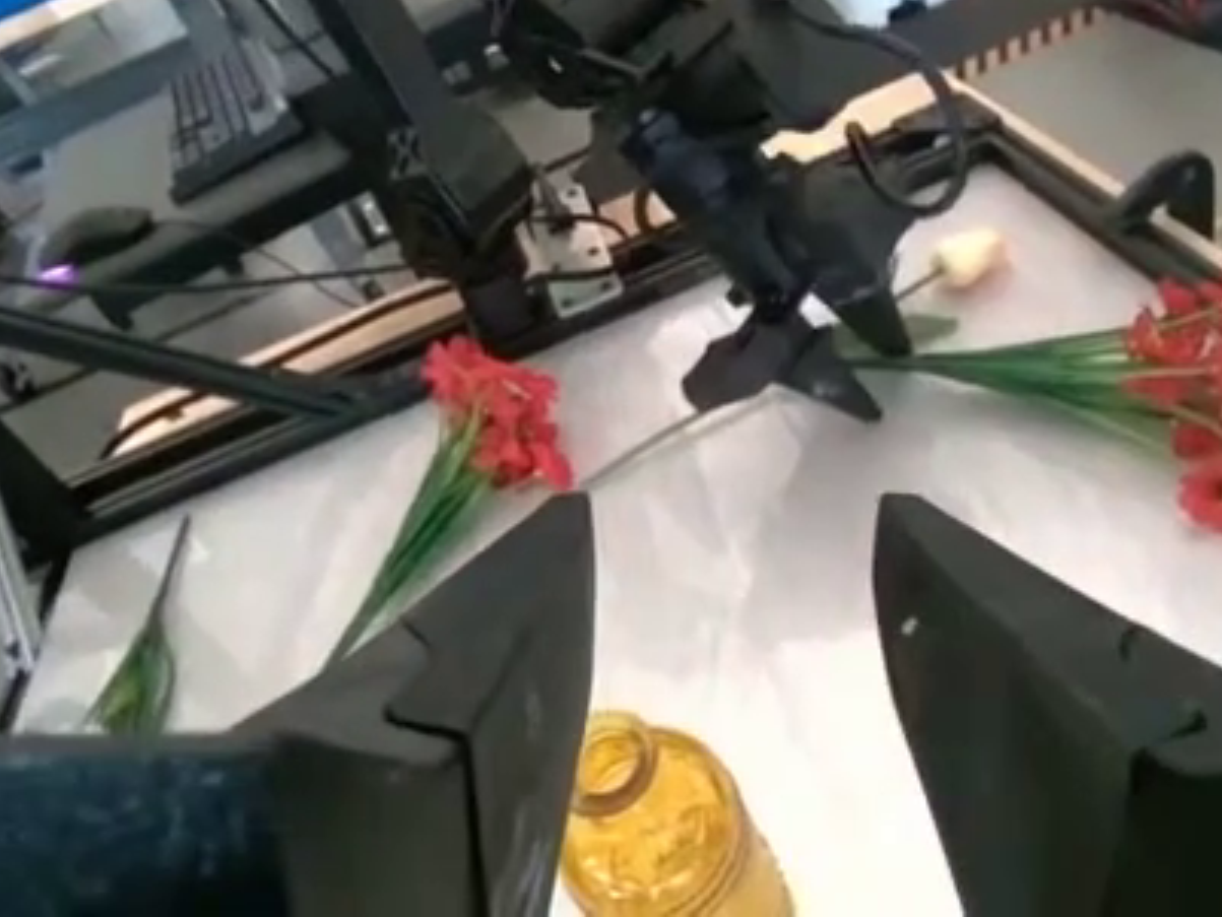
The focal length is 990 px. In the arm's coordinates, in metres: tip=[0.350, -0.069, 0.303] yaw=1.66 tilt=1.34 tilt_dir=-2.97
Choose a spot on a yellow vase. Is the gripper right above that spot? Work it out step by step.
Yellow vase: pixel (665, 857)
Where the gripper would land: below the picture
Error right in the picture ≈ -0.075 m
Error up in the picture ≈ 0.087 m
Picture right, in the arm's axes = (cos(yaw), sin(yaw)) = (cos(1.66), sin(1.66)) = (-0.089, 0.996)
Picture up, in the arm's axes = (-sin(yaw), cos(yaw)) = (-0.996, -0.089)
Move = error right * picture right + error up * picture up = -0.075 * (-0.089, 0.996) + 0.087 * (-0.996, -0.089) = (-0.080, -0.082) m
Goal = tip + move = (0.350, -0.069) + (-0.080, -0.082) = (0.270, -0.151) m
Length of the move = sqrt((-0.080)^2 + (-0.082)^2) = 0.115 m
Lined up (within 0.02 m)? 0.115 >= 0.02, so no
